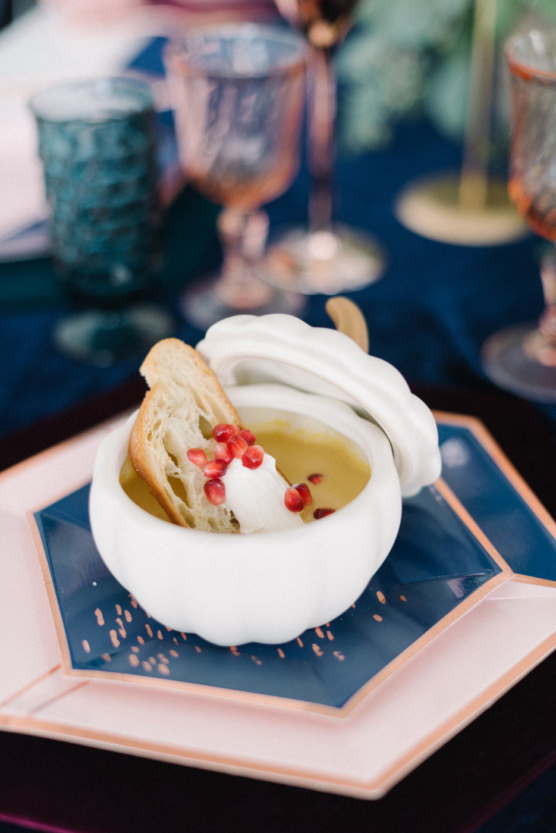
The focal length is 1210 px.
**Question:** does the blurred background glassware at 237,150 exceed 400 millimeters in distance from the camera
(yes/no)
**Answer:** yes

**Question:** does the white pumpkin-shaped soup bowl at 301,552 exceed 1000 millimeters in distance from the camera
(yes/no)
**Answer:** no

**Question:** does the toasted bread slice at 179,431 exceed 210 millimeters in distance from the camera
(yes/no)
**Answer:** yes

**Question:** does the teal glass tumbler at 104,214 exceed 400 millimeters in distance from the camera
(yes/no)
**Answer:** yes

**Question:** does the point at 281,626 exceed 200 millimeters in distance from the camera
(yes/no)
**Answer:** yes

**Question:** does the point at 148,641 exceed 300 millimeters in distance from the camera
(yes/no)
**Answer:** yes

